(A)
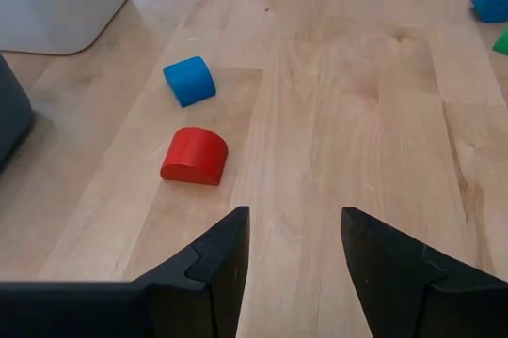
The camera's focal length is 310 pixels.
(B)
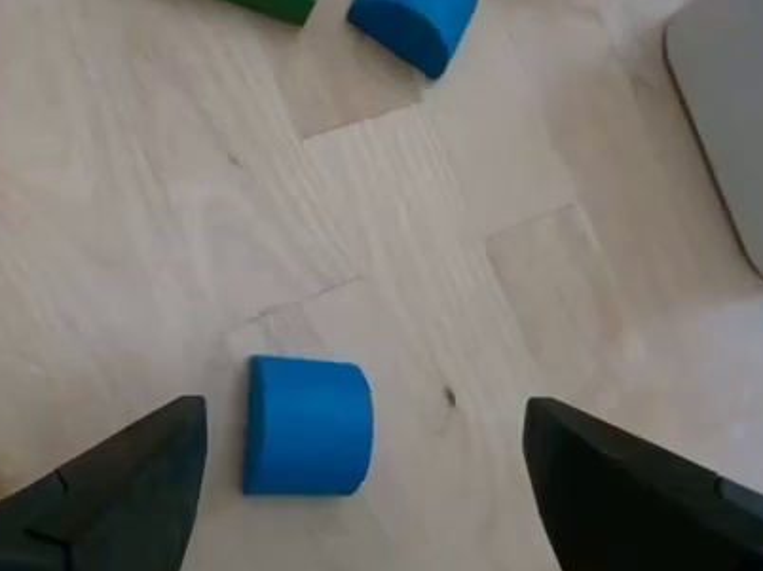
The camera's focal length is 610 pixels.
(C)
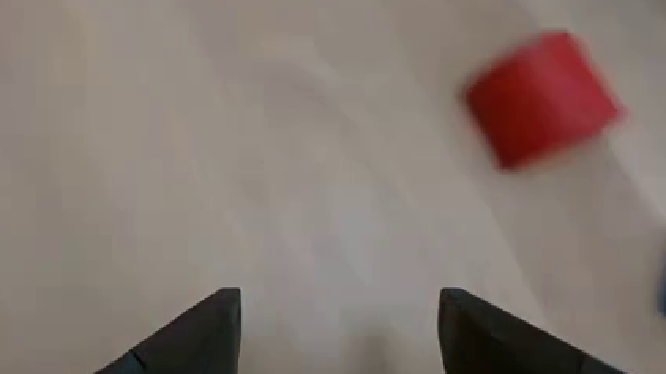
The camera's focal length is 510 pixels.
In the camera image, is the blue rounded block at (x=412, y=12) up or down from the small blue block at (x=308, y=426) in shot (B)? up
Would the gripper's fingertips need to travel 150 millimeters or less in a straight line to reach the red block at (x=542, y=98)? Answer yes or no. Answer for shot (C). Yes.
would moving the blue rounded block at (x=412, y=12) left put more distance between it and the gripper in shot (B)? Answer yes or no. No.
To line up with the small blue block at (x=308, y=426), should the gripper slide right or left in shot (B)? left
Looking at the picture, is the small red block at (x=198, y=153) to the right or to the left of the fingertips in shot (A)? left
